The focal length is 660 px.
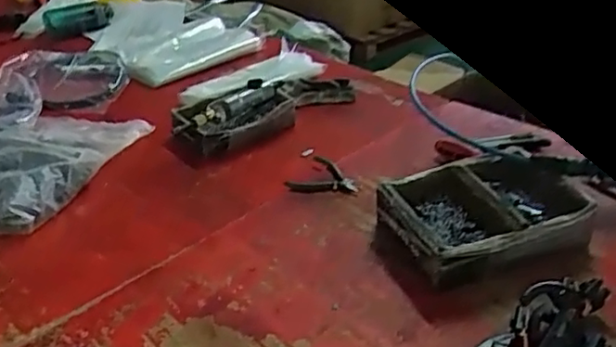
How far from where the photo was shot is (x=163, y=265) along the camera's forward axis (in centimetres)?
89.7

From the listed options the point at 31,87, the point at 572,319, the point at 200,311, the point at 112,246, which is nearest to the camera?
the point at 572,319

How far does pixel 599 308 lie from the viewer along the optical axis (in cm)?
75.2

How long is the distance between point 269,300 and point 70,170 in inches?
17.22

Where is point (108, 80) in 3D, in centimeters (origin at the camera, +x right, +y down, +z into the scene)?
(-43.0, -20.1, 141.8)

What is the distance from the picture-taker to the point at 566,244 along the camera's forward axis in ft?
2.692

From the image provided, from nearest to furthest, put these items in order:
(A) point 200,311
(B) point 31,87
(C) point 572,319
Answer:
1. (C) point 572,319
2. (A) point 200,311
3. (B) point 31,87

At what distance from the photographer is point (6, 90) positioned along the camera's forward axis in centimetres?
137.8

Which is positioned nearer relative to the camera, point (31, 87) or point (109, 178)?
point (109, 178)

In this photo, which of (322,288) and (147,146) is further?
(147,146)

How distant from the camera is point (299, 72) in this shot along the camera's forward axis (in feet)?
4.450

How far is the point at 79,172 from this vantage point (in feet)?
3.472

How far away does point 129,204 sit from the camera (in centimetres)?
100.2

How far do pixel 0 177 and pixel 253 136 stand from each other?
1.354 ft

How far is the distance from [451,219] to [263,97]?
1.552 ft

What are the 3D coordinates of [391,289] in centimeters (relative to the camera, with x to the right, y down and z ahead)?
(10.4, 14.5, 82.5)

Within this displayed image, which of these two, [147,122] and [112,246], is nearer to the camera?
[112,246]

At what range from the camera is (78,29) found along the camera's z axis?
65.27 inches

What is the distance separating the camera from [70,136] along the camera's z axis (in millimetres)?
1175

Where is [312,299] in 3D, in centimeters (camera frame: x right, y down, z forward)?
(0.5, 16.0, 83.8)

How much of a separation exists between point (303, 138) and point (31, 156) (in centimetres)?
45.5

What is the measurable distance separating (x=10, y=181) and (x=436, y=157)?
664 millimetres

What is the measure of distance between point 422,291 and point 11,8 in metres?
1.612
